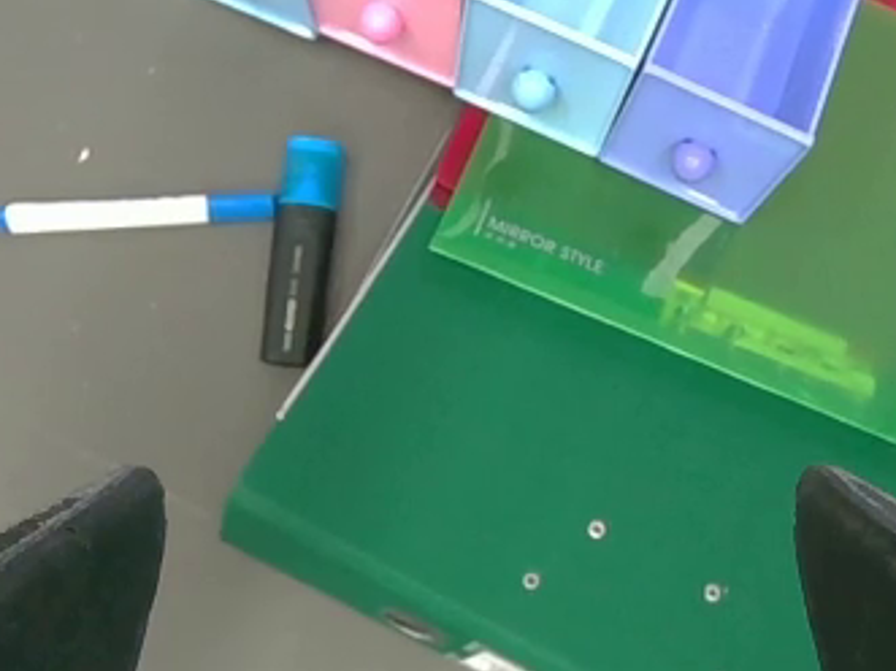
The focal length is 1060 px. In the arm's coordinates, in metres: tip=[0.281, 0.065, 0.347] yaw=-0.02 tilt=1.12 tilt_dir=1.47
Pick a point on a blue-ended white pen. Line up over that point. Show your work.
Blue-ended white pen: pixel (236, 206)
Spot straight below the gripper: (371, 563)
Gap right in the picture ~ -0.064 m
Gap up in the picture ~ 0.161 m
Picture right, in the arm's axes = (cos(yaw), sin(yaw)) = (cos(-0.02), sin(-0.02)) = (1.000, -0.020)
Picture up, in the arm's axes = (-sin(yaw), cos(yaw)) = (0.020, 1.000)
Move = gap right * picture right + gap up * picture up = -0.064 * (1.000, -0.020) + 0.161 * (0.020, 1.000) = (-0.061, 0.162) m
Goal = tip + move = (0.281, 0.065) + (-0.061, 0.162) = (0.220, 0.227) m
Distance to move = sqrt((-0.061)**2 + 0.162**2) = 0.173 m
Lined up before the move (within 0.02 m)? 0.173 >= 0.02, so no
